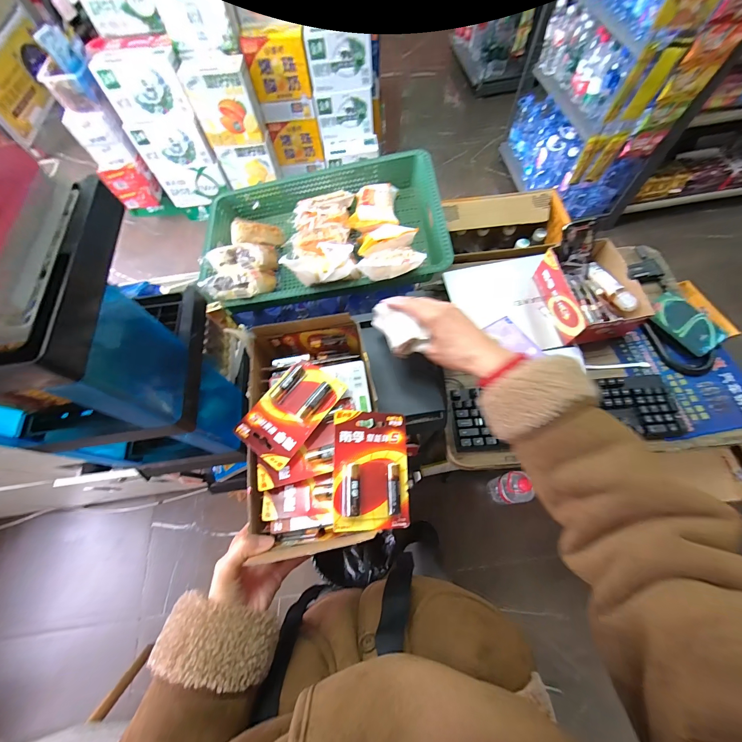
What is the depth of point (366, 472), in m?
0.329
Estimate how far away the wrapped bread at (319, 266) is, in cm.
64.9
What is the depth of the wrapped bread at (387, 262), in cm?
58.7
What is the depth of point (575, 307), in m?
0.656
